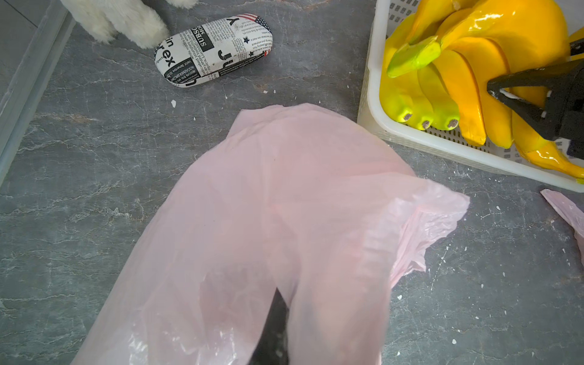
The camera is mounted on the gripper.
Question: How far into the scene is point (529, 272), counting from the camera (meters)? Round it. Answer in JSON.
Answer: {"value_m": 0.36}

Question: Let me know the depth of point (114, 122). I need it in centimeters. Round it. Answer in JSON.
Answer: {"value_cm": 27}

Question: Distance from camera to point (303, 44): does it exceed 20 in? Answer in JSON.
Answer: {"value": false}

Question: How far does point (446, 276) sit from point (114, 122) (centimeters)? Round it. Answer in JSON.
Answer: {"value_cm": 53}

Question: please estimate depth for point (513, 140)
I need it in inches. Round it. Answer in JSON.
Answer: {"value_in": 11}

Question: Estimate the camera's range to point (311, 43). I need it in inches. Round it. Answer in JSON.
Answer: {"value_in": 13}

